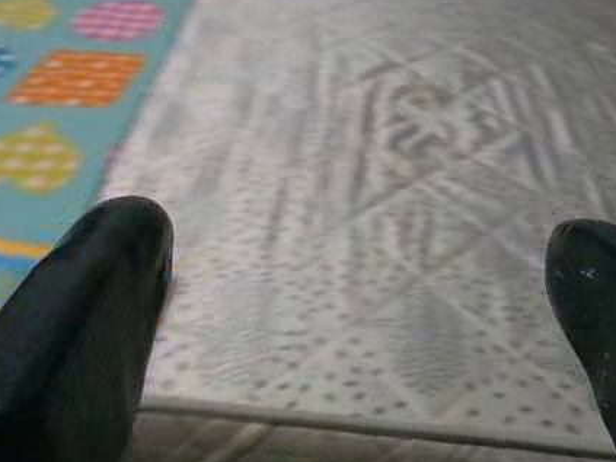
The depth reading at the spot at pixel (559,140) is 0.697 metres.
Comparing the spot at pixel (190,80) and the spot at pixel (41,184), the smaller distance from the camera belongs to the spot at pixel (41,184).
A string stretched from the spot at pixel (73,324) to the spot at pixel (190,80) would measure 0.716 metres.
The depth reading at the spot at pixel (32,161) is 0.615 metres.
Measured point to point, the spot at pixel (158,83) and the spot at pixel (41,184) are 0.215 metres apart.
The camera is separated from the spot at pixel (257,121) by 0.685 metres.
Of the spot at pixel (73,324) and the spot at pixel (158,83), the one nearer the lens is the spot at pixel (73,324).
